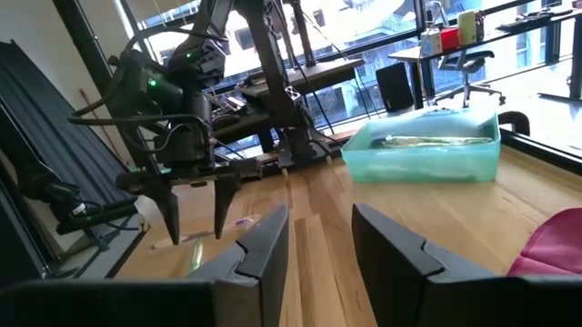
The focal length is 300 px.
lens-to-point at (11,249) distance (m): 2.1
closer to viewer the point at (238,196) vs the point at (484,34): point at (238,196)
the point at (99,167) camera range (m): 2.8
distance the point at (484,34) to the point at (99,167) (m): 3.5
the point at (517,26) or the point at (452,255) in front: point at (452,255)
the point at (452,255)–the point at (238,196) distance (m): 0.6
